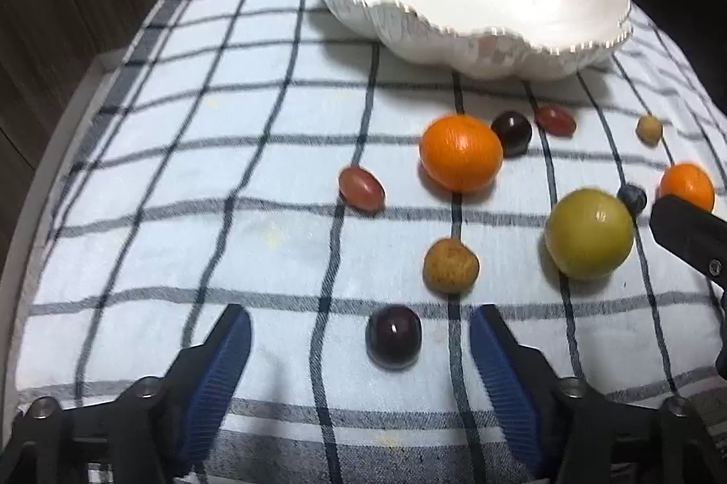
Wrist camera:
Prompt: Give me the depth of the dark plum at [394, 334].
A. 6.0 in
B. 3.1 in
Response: A.

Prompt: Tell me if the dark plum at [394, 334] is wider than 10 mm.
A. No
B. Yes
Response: B.

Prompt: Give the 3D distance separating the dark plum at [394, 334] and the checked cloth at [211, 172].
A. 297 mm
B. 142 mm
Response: B.

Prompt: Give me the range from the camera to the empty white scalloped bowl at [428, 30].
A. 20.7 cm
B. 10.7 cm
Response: A.

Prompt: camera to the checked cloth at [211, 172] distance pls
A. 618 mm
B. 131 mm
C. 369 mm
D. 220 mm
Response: D.

